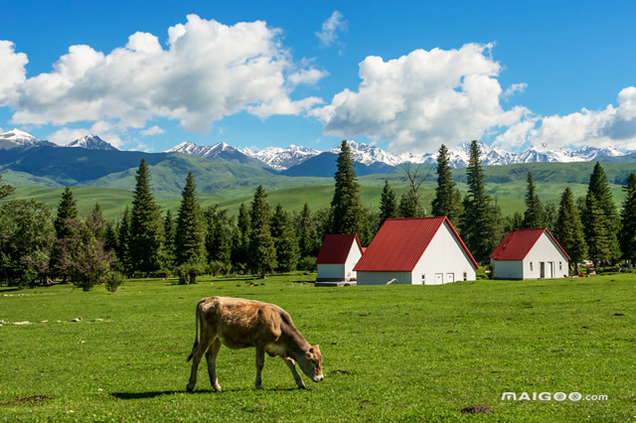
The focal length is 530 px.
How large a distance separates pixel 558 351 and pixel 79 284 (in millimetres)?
64032

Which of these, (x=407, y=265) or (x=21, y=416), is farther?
(x=407, y=265)

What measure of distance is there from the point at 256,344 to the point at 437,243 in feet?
191

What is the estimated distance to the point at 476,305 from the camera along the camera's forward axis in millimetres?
35281

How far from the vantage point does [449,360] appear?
57.6 ft

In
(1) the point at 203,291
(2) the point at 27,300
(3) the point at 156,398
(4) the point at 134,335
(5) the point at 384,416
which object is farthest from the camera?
(1) the point at 203,291

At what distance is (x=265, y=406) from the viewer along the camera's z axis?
11.9 meters

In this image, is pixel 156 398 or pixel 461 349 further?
pixel 461 349

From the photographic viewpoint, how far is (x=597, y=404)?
37.8ft

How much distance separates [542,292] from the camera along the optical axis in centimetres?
4331

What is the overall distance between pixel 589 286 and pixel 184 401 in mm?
46556

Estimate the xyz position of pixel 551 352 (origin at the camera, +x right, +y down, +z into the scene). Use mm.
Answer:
(8023, 4875, 18406)

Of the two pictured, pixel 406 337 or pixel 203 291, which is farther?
pixel 203 291

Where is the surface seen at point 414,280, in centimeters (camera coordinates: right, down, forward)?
(1200, 855, 6619)

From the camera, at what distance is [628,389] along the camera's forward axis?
12719 mm

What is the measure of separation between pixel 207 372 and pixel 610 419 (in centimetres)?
1138

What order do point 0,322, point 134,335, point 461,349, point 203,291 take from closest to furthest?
point 461,349 < point 134,335 < point 0,322 < point 203,291

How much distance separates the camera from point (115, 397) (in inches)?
536

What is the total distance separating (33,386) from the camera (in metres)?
15.5

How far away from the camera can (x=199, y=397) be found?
13039mm

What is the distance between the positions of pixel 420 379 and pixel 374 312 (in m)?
18.7

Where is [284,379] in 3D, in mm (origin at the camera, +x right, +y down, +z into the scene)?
(-962, 4869, 15453)

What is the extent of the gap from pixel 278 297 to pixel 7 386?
3258 cm
